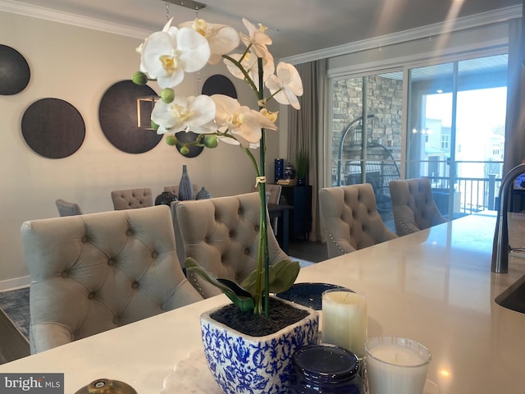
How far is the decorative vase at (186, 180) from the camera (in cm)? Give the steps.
Edge pixels: (186, 165), (185, 200)
Real size ≈ 32.6 cm
Apparent size = sqrt((186 - 185)^2 + (200 - 165)^2) = 35 px
Focal length ≈ 390 px
Distance from the camera = focal length * real size / apparent size = 390 * 32.6 / 35 = 363.3 cm
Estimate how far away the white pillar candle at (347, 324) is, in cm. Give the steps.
Edge pixels: (358, 294), (358, 358)
Real size ≈ 11.5 cm
Apparent size = 358 - 294 = 64 px
Distance from the camera = focal length * real size / apparent size = 390 * 11.5 / 64 = 70.1 cm
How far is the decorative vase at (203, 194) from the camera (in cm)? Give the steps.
Edge pixels: (195, 196), (211, 196)
Real size ≈ 14.6 cm
Apparent size = 211 - 195 = 16 px
Distance from the camera = focal length * real size / apparent size = 390 * 14.6 / 16 = 355.9 cm
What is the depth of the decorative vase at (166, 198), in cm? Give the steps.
Edge pixels: (155, 198), (178, 199)
Real size ≈ 19.7 cm
Apparent size = sqrt((178 - 155)^2 + (199 - 198)^2) = 23 px
Distance from the camera = focal length * real size / apparent size = 390 * 19.7 / 23 = 334.0 cm
